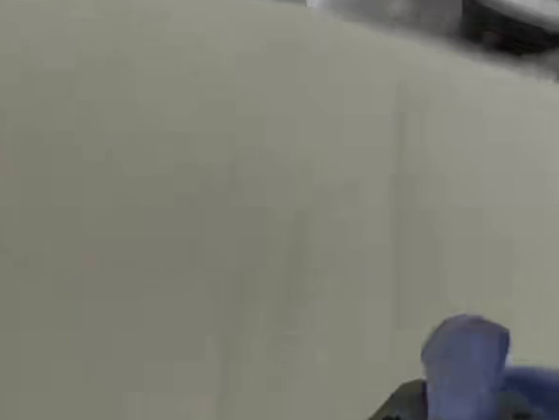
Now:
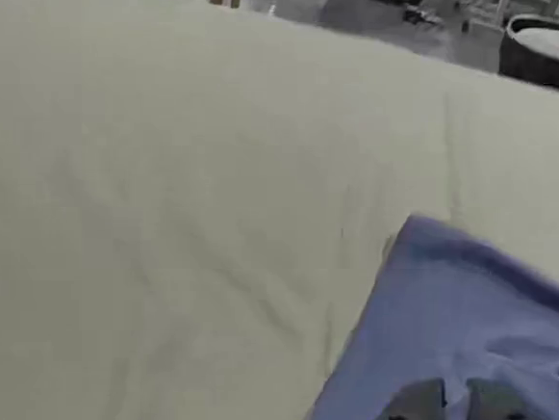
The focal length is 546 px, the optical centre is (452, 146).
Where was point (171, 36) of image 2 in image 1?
[48, 13]
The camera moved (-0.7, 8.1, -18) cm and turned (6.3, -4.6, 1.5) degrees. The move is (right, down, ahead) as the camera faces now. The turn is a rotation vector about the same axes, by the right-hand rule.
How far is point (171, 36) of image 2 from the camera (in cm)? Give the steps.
Match in image 1: (48, 13)
Lens distortion: too large to triangulate
Depth by eye ≈ 73.5 cm
